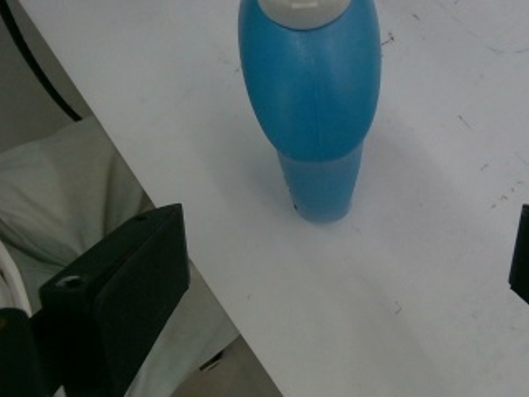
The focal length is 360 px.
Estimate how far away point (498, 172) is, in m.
0.28
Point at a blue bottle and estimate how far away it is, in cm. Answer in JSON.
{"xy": [309, 38], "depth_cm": 11.5}
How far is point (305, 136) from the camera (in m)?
0.13
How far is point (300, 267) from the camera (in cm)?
26.8
